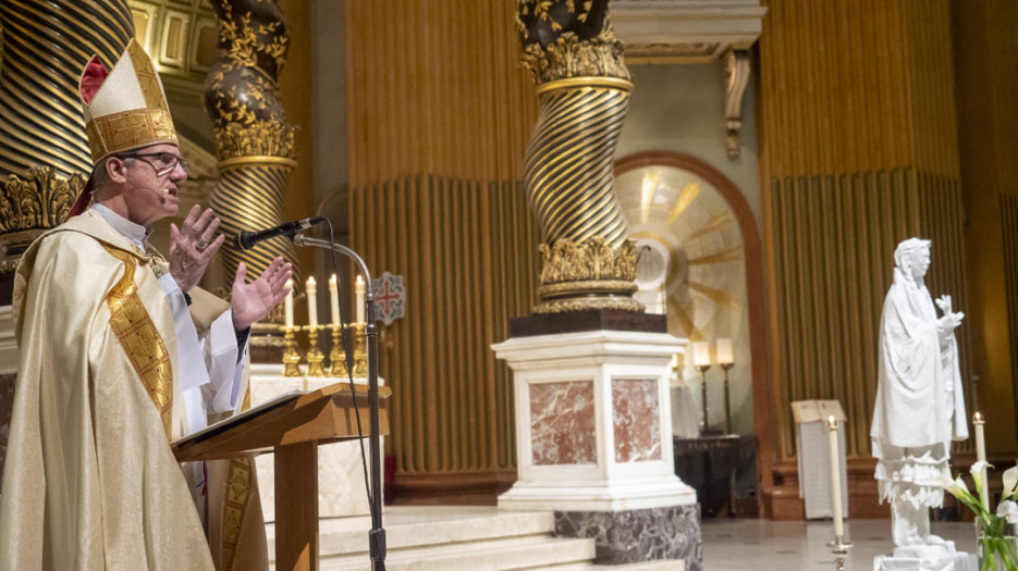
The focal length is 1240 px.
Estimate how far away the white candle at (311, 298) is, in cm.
619.9
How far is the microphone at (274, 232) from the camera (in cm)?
313.7
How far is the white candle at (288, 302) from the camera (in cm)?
653.1
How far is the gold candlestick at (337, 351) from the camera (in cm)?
620.7
